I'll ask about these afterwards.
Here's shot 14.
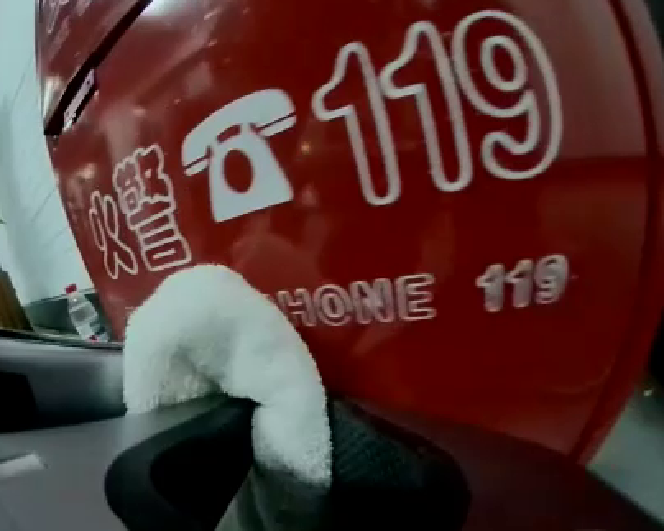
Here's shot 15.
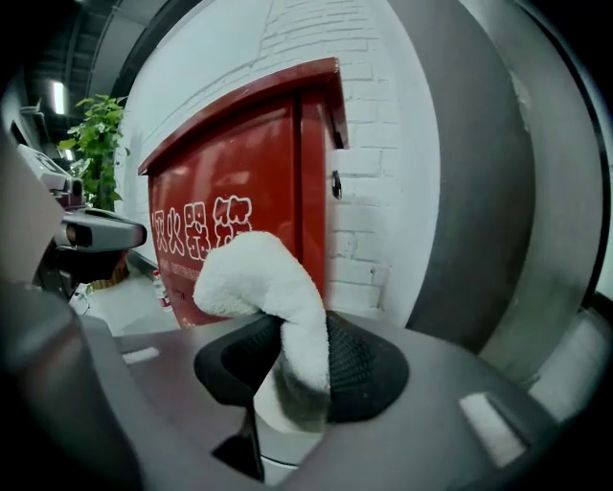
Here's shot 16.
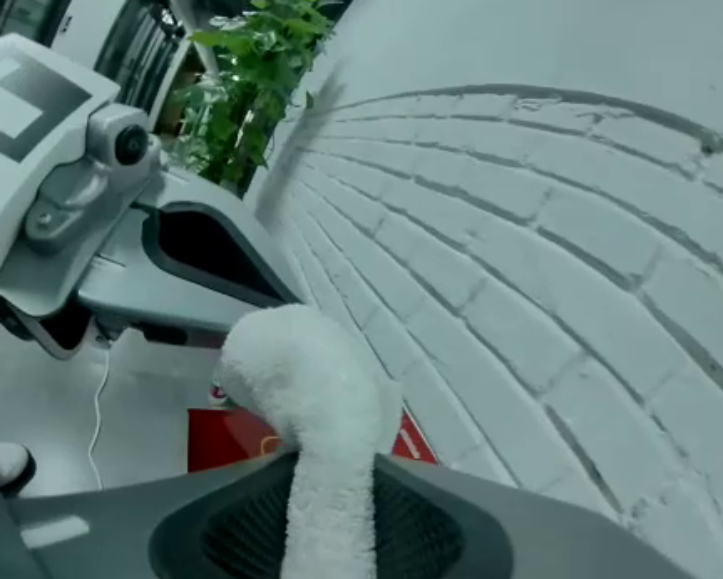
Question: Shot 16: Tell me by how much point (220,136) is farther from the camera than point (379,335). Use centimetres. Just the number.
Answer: 52.2

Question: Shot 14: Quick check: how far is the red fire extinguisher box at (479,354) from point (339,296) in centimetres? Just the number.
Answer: 5.3

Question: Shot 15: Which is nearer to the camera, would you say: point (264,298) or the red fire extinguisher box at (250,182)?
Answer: point (264,298)

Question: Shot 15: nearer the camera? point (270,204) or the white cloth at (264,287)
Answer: white cloth at (264,287)

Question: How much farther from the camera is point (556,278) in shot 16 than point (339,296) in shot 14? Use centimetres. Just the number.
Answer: 12.9

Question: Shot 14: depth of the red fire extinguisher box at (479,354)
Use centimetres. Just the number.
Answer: 7.9

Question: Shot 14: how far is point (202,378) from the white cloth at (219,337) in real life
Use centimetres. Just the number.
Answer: 1.8

